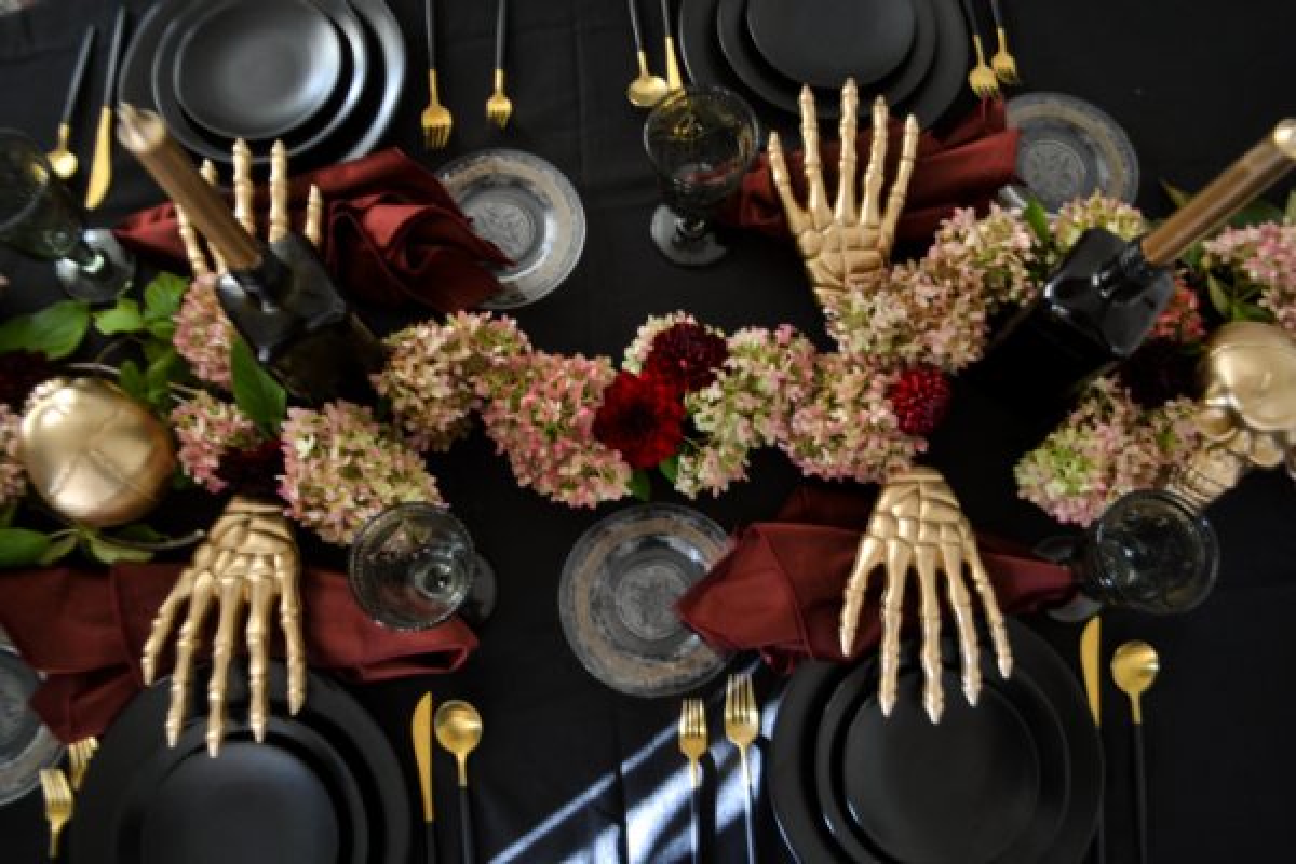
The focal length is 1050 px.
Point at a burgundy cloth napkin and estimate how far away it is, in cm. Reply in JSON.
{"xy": [370, 234], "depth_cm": 90.3}
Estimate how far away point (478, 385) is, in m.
0.842
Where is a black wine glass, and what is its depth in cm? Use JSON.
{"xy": [696, 167], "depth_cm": 93.0}
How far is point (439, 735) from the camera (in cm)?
87.2
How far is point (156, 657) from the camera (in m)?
0.806
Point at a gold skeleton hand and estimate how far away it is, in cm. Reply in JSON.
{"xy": [234, 586], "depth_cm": 80.7}
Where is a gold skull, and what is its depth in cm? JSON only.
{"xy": [93, 452], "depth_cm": 81.8}
